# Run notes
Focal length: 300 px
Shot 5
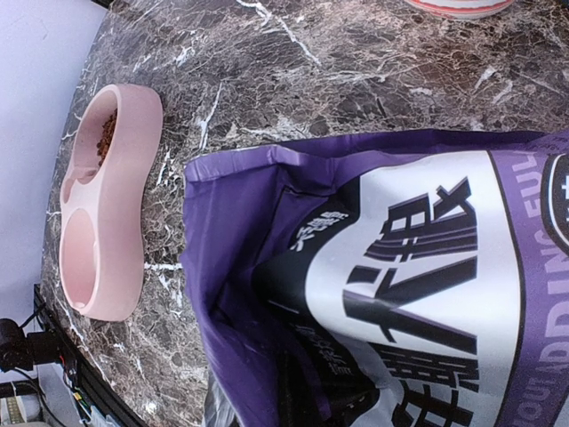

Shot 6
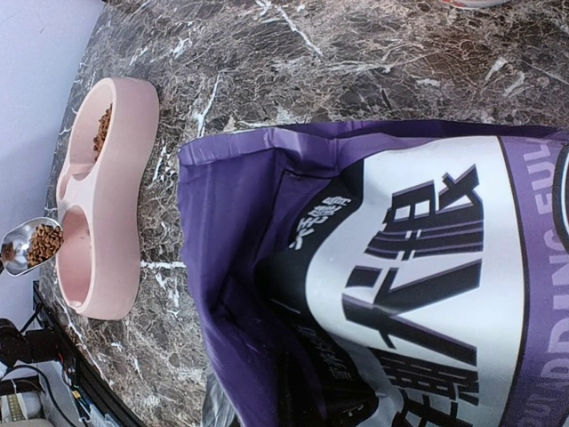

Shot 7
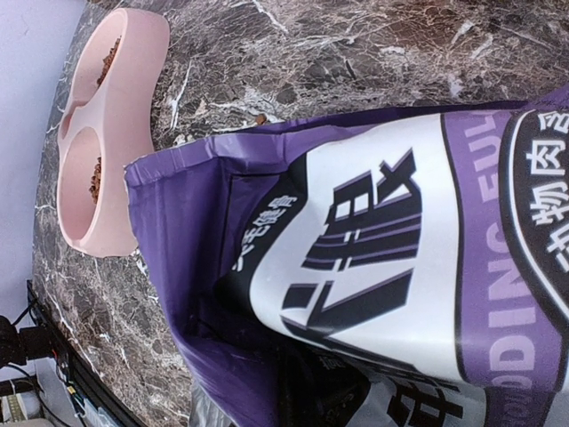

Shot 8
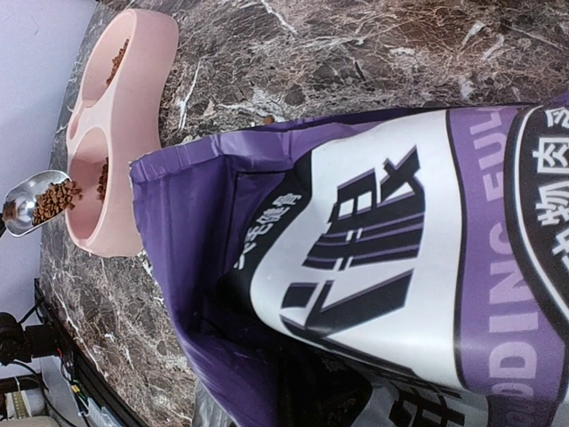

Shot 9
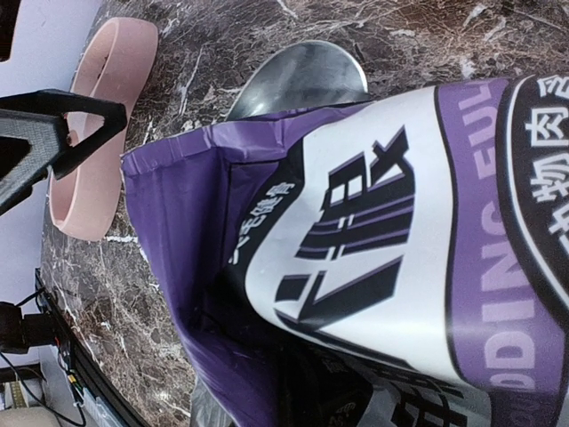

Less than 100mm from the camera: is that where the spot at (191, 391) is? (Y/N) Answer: Y
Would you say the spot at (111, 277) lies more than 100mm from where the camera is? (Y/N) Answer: Y
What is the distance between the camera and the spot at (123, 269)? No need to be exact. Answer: 306mm
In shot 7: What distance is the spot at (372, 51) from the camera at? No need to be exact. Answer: 173mm
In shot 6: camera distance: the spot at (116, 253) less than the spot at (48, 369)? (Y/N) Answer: Y
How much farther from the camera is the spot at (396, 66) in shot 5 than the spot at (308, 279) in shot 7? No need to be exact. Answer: 123mm
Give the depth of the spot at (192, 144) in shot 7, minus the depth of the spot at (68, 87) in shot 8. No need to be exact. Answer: -411mm
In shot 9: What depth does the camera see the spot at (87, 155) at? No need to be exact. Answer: 170mm
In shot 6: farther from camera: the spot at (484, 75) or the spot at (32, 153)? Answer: the spot at (32, 153)
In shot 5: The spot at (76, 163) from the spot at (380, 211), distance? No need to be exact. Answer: 408mm
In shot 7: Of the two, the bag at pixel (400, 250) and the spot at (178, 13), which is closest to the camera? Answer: the bag at pixel (400, 250)
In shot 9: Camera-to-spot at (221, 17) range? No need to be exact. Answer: 250mm
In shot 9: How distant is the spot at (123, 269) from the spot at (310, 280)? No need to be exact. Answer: 297mm
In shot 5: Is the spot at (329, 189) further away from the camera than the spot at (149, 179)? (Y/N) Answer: N
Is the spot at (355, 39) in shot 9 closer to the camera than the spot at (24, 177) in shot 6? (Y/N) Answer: Y
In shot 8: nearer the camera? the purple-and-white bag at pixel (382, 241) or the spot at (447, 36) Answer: the purple-and-white bag at pixel (382, 241)
